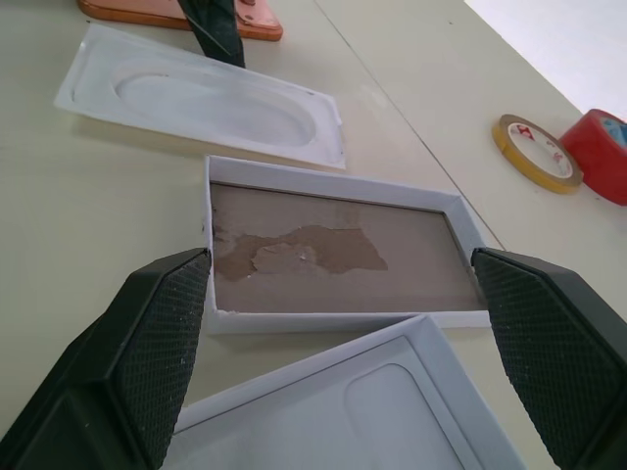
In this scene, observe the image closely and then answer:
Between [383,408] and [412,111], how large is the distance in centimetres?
29.3

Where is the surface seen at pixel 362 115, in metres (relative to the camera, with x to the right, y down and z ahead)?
(0.048, -0.105, 0.339)

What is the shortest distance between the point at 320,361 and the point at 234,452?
50mm

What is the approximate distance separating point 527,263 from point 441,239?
19.8 cm

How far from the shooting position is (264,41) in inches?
13.93

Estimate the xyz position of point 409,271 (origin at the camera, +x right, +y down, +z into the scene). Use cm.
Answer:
(6.4, 2.3, 24.2)

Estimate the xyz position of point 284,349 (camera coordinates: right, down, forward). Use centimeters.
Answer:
(-1.1, 5.4, 18.2)

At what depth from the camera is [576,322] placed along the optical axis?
0.211 feet

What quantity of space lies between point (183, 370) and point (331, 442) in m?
0.108

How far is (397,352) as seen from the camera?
0.652ft

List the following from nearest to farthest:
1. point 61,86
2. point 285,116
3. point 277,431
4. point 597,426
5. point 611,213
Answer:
1. point 597,426
2. point 277,431
3. point 61,86
4. point 285,116
5. point 611,213

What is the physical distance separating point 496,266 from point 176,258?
7.4 cm

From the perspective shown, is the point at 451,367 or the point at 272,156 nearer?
the point at 451,367

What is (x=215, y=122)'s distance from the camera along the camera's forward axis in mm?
261

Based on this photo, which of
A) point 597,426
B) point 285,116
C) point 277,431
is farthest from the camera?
point 285,116

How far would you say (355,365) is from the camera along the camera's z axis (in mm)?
186

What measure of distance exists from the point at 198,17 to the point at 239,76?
4.9 cm

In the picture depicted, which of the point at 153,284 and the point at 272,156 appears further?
the point at 272,156

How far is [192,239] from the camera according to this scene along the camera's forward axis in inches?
7.88

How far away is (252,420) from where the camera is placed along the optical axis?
154 millimetres

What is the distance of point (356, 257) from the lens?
0.233 m

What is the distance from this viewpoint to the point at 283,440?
0.508ft

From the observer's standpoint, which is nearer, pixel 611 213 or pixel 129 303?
pixel 129 303
